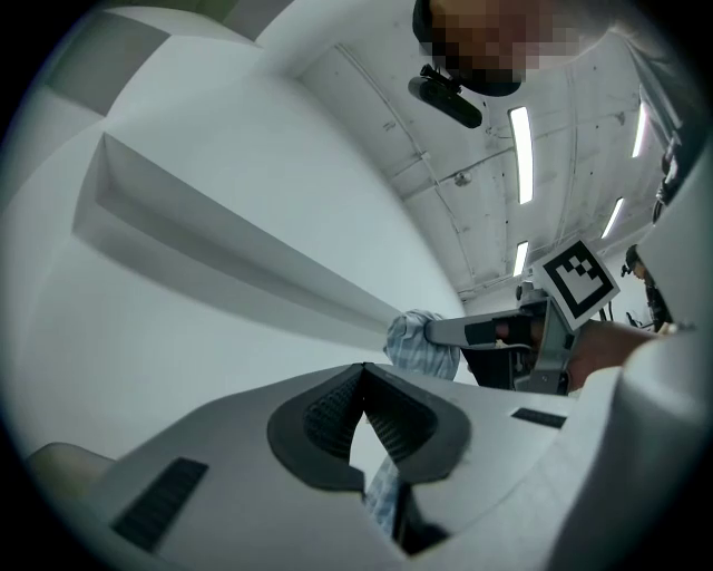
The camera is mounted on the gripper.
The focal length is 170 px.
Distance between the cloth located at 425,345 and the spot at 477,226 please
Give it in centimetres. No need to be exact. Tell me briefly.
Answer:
It comes to 311 centimeters.
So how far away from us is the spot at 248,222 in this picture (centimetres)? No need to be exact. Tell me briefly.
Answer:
29 centimeters.
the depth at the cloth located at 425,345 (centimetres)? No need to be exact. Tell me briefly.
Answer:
18 centimeters from the camera.
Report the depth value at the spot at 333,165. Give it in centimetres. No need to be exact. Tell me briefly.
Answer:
I'd say 69 centimeters.
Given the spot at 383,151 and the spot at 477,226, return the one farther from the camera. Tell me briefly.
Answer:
That would be the spot at 477,226.
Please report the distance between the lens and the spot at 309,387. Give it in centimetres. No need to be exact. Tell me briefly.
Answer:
The camera is 7 centimeters from the spot at 309,387.
